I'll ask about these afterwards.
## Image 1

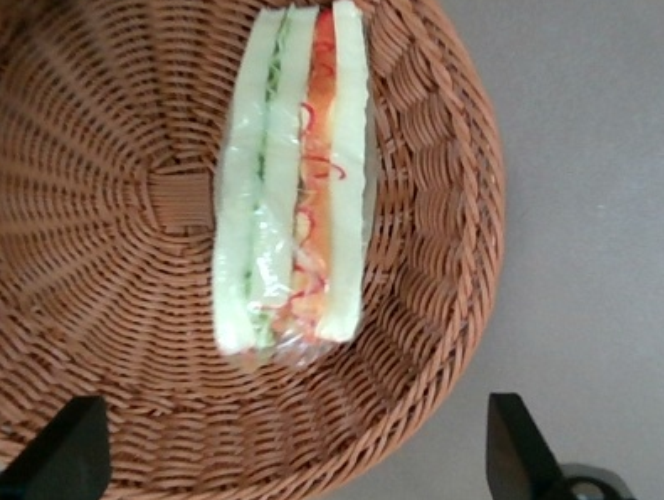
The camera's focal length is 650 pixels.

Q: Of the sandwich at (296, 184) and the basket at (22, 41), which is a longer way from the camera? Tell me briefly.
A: The basket, it's more distant.
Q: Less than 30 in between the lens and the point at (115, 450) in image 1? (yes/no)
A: yes
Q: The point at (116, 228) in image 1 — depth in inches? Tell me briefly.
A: 12.9 in or so.
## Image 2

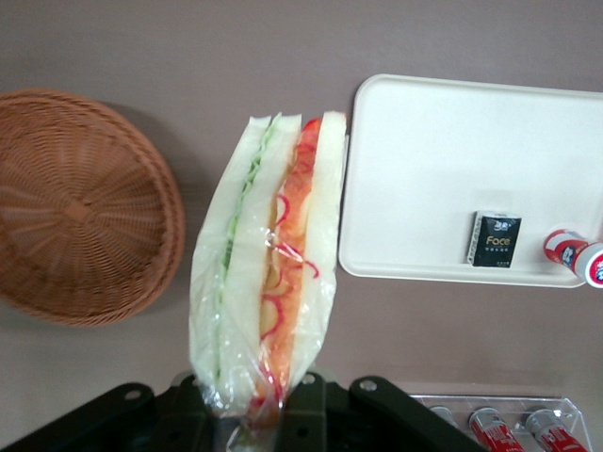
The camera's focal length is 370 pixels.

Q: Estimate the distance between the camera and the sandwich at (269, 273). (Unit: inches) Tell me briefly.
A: That's 4.9 in.
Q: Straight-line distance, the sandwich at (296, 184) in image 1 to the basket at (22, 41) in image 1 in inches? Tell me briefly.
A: roughly 6.5 in
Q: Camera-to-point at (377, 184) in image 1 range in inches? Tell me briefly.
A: 12.0 in.
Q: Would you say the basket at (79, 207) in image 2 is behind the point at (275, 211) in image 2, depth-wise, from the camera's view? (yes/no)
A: yes
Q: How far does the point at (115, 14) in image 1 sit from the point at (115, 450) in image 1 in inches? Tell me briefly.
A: I'd say 8.2 in.
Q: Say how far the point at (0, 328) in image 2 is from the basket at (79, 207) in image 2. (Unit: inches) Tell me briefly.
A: ~9.6 in
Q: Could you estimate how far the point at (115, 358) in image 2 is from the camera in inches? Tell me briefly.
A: Roughly 22.1 in.
